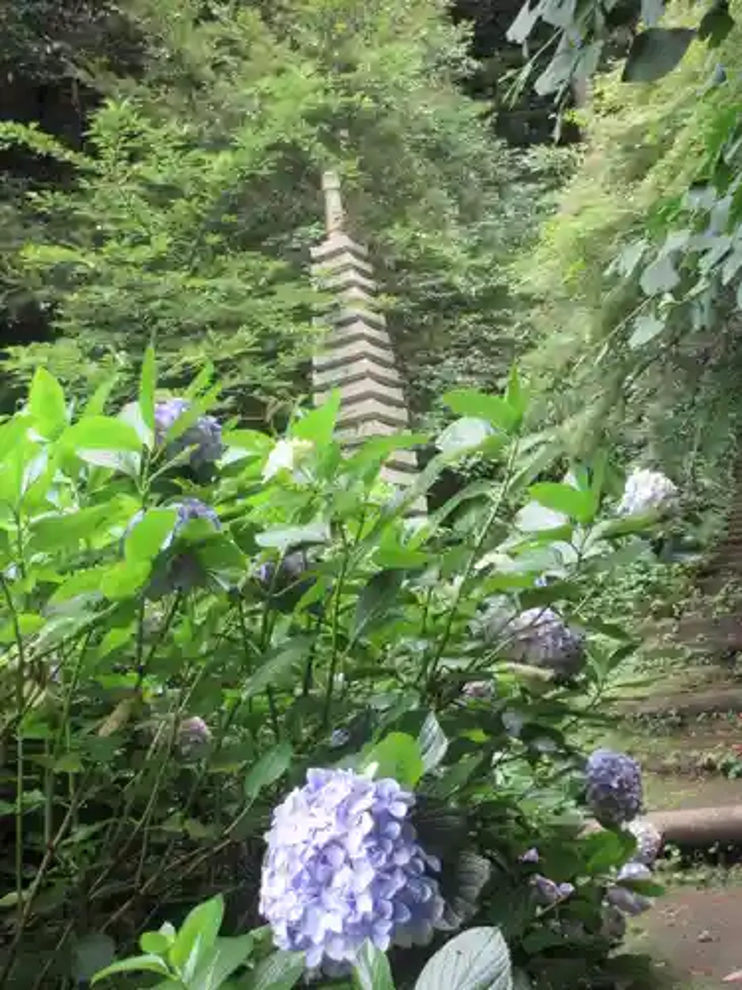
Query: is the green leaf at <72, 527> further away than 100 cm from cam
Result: yes
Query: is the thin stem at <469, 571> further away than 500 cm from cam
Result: no
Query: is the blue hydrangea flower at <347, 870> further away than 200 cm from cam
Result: no
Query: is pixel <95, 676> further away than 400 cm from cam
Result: no
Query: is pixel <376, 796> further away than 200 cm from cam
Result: no
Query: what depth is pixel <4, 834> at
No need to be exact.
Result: About 2.23 m.
